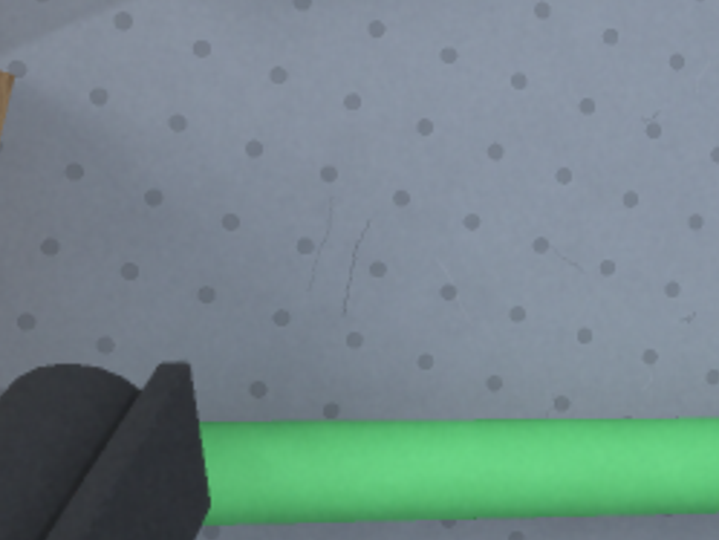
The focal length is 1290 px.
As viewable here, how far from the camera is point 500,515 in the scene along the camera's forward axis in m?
0.17

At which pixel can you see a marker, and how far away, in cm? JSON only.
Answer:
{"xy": [535, 469], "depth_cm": 17.1}

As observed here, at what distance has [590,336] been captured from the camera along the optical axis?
0.18 m

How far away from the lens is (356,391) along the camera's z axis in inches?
7.17

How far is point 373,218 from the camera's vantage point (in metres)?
0.18

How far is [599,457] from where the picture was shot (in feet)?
0.56

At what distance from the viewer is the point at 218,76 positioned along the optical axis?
0.583 feet
